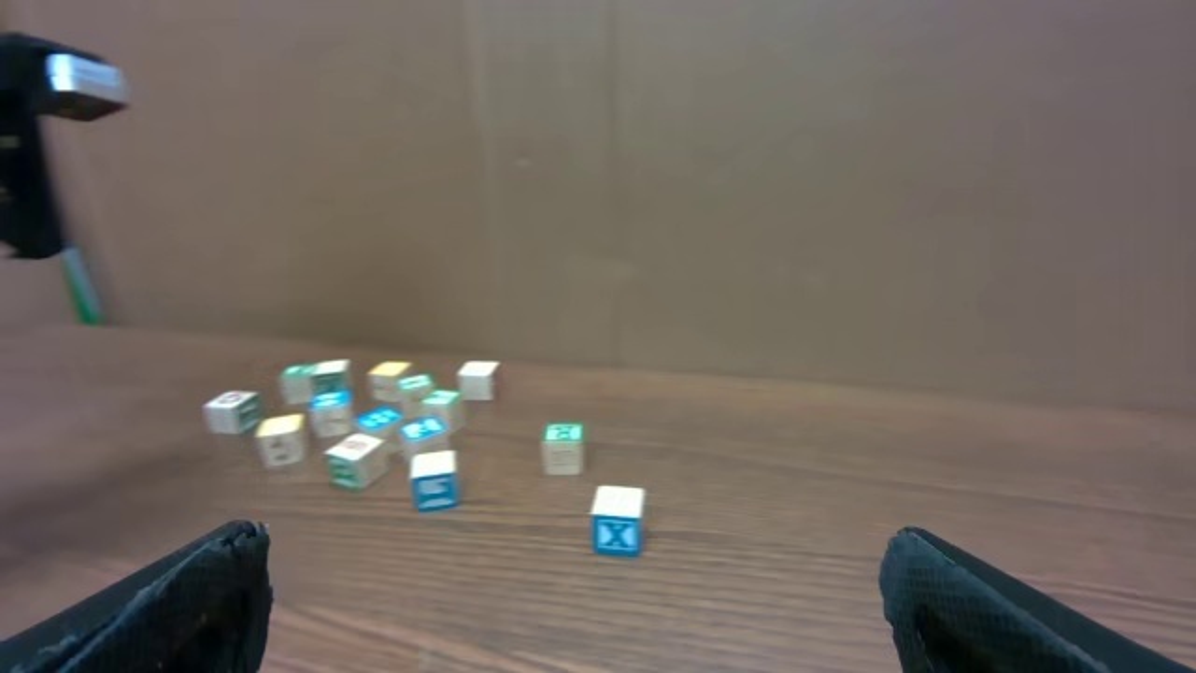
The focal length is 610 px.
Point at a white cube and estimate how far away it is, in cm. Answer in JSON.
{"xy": [234, 410], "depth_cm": 54.5}
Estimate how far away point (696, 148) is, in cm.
56.5
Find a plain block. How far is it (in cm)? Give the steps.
Location: (434, 466)
Opposite edges: (431, 454), (437, 509)
Span in the image = √((437 - 431)² + (509 - 454)²) = 55 px
Physical span ≈ 4.0 cm
Distance = focal length · physical span / span in the image = 610 · 4.0 / 55 = 44.4 cm
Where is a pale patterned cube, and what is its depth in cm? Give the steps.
Location: (281, 430)
Opposite edges: (278, 418), (285, 464)
Span in the image = √((285 - 278)² + (464 - 418)²) = 47 px
Physical span ≈ 3.9 cm
Distance = focal length · physical span / span in the image = 610 · 3.9 / 47 = 50.6 cm
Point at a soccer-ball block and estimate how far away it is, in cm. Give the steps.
Location: (617, 515)
Opposite edges: (615, 553), (618, 486)
Span in the image = √((618 - 615)² + (553 - 486)²) = 67 px
Physical span ≈ 4.2 cm
Distance = focal length · physical span / span in the image = 610 · 4.2 / 67 = 38.2 cm
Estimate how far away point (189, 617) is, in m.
0.08
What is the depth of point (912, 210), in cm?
53.1
